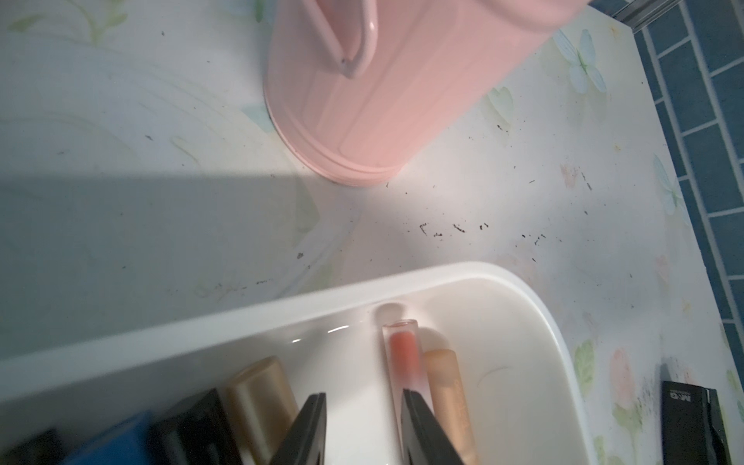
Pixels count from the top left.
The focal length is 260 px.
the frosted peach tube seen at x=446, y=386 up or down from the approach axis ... down
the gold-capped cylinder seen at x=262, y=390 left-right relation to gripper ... left
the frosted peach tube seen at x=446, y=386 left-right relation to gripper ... right
